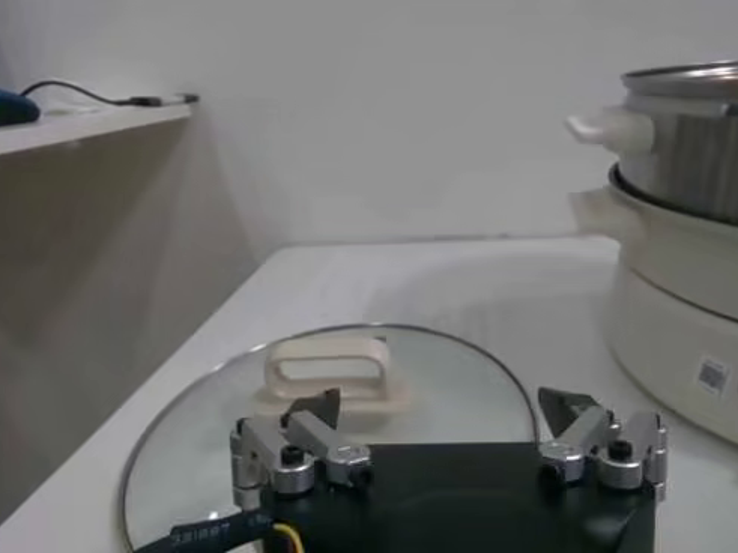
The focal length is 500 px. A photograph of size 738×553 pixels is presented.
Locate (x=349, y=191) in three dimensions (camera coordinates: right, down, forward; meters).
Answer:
(-0.026, -0.120, 0.707)

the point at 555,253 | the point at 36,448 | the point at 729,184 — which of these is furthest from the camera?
the point at 36,448

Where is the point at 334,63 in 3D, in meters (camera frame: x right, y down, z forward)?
(-0.043, -0.274, 0.645)

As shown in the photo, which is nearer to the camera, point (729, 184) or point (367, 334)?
point (729, 184)

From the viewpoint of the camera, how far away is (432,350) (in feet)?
1.43

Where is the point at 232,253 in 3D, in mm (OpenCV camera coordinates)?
(-208, -36, 782)

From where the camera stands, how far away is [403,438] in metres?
0.34

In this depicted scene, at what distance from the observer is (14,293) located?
0.90m

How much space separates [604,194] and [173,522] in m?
0.36

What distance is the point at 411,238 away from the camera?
0.71 metres

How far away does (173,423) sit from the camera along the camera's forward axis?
0.39 m

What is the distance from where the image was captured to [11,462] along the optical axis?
3.585ft

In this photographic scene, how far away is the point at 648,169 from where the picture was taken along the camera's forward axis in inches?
11.85

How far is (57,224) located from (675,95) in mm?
866

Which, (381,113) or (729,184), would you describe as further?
(381,113)

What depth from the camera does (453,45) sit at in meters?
0.60

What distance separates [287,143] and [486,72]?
0.928 ft

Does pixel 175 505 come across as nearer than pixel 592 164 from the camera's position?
Yes

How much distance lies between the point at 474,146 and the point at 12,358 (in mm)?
911

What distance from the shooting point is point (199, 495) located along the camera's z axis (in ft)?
1.05

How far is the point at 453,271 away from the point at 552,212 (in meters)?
0.18

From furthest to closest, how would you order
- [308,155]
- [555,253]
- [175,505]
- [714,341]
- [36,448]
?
[36,448] > [308,155] > [555,253] > [175,505] > [714,341]

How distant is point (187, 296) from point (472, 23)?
0.59 m
